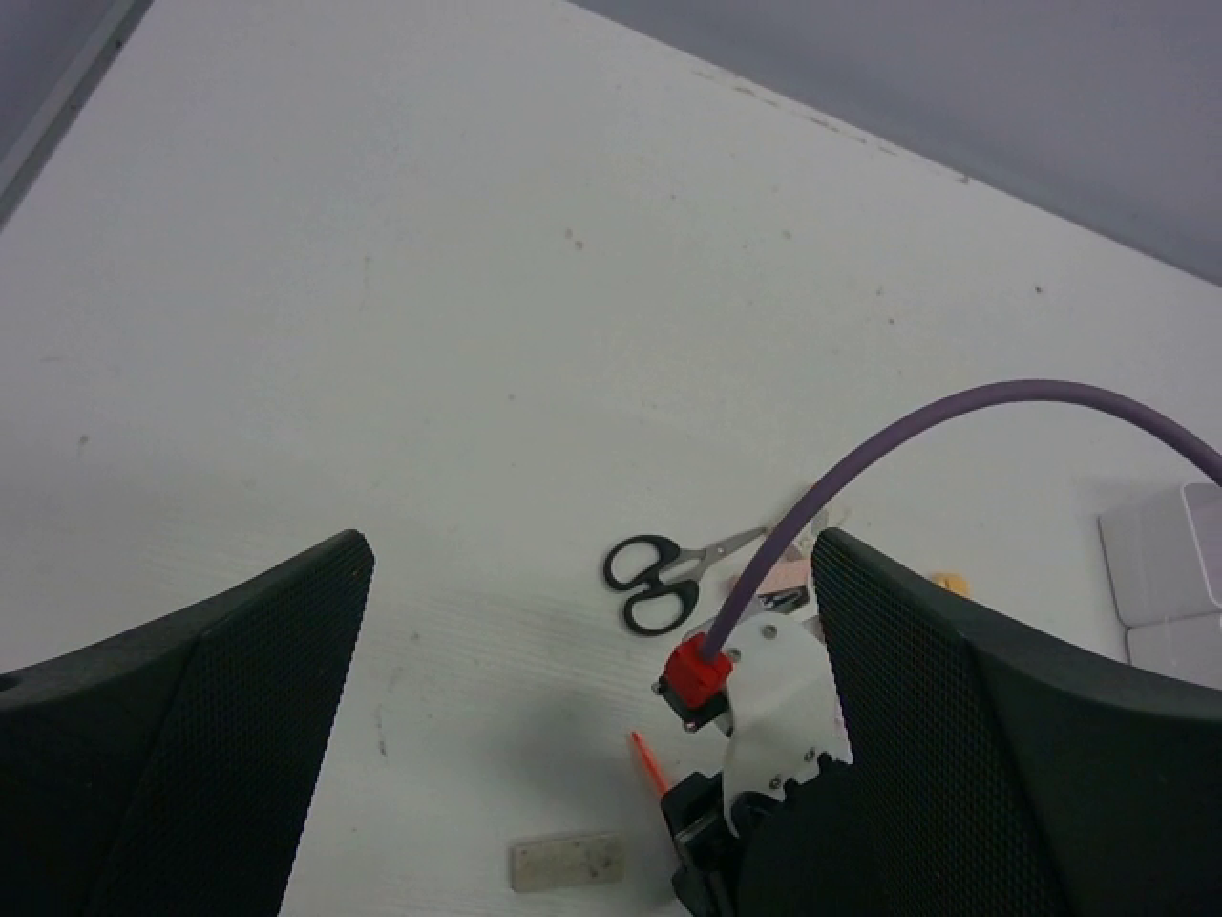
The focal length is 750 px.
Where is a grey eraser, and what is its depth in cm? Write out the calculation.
Pixel: (562, 860)
Edges: (510, 867), (622, 855)
Size in the image = √((622 - 510)² + (867 - 855)²) = 113 px
True size ≈ 5.6 cm
Distance = focal length · true size / size in the image = 750 · 5.6 / 113 = 37.2 cm
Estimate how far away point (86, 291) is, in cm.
39.5
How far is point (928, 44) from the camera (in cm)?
63.4
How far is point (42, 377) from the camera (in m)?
0.37
